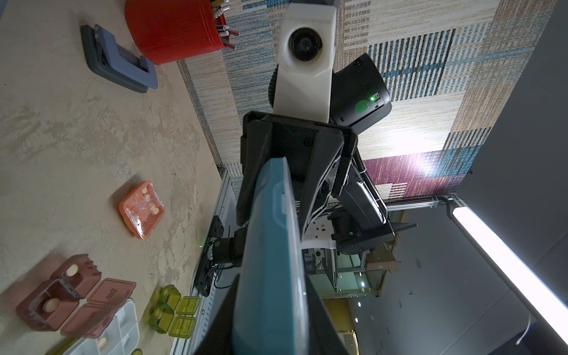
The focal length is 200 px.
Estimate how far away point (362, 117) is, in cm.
22.8
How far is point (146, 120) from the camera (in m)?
0.367
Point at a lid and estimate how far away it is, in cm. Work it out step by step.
Pixel: (113, 291)
Opposite edges: (109, 305), (114, 279)
Apparent size = sqrt((114 - 109)**2 + (305 - 279)**2) = 26 px
Actual size ~ 2.9 cm
Depth = focal length * actual size / apparent size = 200 * 2.9 / 26 = 22.3 cm
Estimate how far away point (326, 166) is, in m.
0.138
